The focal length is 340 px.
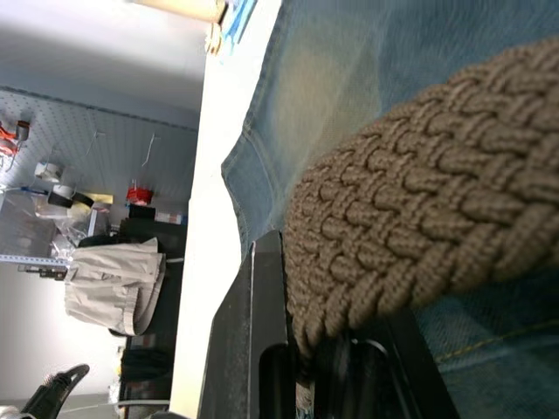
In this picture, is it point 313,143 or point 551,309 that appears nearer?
point 551,309

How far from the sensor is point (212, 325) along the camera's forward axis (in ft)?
0.21

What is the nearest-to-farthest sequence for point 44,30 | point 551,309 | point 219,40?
point 551,309, point 219,40, point 44,30

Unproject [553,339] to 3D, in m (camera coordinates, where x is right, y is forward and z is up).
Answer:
(0.066, 0.080, -0.032)

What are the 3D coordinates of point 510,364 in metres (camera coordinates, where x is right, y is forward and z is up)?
(0.061, 0.087, -0.041)

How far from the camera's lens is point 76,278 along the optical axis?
3.954 ft

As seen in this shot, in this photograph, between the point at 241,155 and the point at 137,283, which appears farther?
the point at 137,283

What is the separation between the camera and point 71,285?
3.902 ft

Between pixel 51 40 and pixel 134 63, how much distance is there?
0.635 feet

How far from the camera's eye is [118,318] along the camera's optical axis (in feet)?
3.75

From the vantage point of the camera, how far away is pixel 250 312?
0.204 ft

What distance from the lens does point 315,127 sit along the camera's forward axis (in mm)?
227

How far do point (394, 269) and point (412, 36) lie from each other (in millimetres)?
120

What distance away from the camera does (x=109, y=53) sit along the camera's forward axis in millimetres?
868

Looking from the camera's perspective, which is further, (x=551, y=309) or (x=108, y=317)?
(x=108, y=317)

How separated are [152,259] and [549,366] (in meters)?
1.30

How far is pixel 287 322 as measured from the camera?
2.42 inches

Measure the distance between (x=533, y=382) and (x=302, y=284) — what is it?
0.07 m

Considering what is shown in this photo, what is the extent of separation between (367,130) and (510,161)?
26mm

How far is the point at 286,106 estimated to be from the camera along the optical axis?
284 millimetres

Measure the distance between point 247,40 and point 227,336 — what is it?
46.4 centimetres

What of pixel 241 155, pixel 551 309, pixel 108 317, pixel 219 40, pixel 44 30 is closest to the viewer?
pixel 551 309

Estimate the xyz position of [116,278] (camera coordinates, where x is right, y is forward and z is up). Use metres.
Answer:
(-0.573, 1.214, -0.261)
